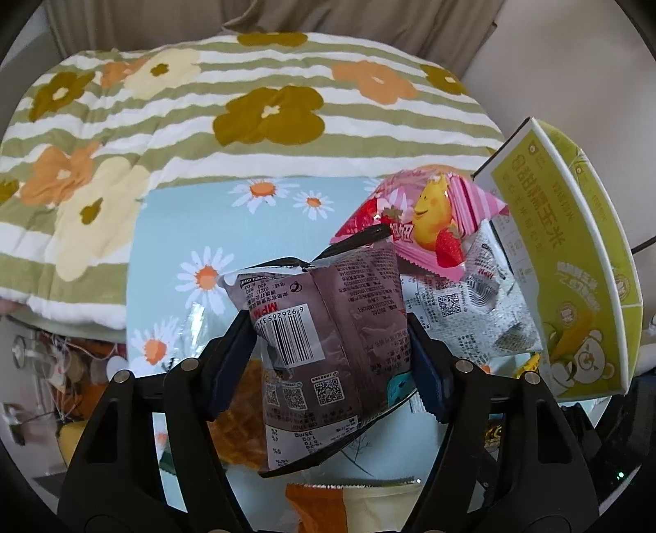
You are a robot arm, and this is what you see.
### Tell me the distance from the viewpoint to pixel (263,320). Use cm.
9.6

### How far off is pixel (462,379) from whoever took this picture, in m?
0.065

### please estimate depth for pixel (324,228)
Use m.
0.217

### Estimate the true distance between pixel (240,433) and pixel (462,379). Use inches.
4.9

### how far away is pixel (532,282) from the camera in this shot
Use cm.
20.4

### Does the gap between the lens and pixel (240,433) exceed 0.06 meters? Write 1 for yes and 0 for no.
1

